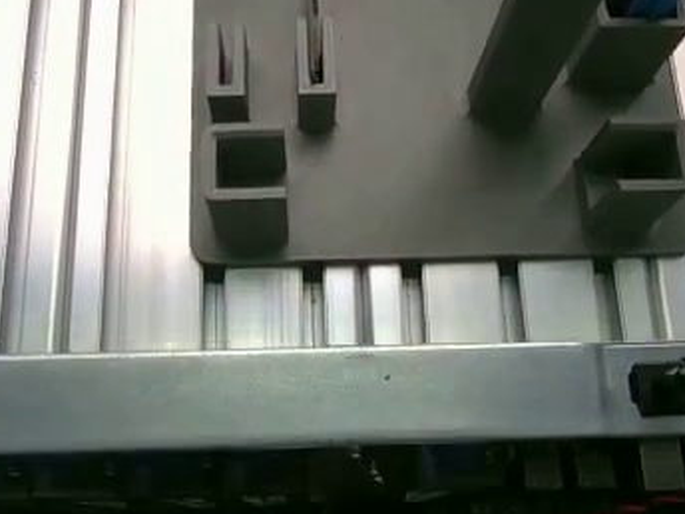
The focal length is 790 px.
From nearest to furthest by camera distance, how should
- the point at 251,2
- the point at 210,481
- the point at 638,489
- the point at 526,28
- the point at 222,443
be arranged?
the point at 222,443 < the point at 210,481 < the point at 638,489 < the point at 526,28 < the point at 251,2

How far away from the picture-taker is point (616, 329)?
319mm

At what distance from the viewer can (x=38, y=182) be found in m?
0.325

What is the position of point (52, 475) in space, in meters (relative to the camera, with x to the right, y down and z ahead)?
(-0.061, 0.046, 0.161)

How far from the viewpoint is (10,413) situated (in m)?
0.127

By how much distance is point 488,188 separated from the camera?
33.0cm

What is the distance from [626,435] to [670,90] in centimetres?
26.2

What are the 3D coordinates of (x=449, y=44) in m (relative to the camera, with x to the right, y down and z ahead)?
(0.047, -0.094, 0.352)

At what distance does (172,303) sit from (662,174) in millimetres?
197

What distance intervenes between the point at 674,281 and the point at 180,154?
0.212 metres

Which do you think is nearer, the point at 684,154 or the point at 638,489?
the point at 638,489

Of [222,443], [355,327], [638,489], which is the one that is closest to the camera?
[222,443]

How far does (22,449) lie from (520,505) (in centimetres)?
19.1

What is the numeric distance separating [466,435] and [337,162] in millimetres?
214

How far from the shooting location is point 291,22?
352 millimetres

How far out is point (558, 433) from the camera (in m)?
0.131

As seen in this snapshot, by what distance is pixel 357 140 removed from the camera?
33.5 centimetres

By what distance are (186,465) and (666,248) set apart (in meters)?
0.238

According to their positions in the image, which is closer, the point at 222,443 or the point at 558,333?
the point at 222,443

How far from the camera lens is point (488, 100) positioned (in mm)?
330

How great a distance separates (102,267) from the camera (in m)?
0.314

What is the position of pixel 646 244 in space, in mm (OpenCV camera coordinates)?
(125, -5, 325)

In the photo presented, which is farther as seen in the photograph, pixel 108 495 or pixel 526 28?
pixel 526 28
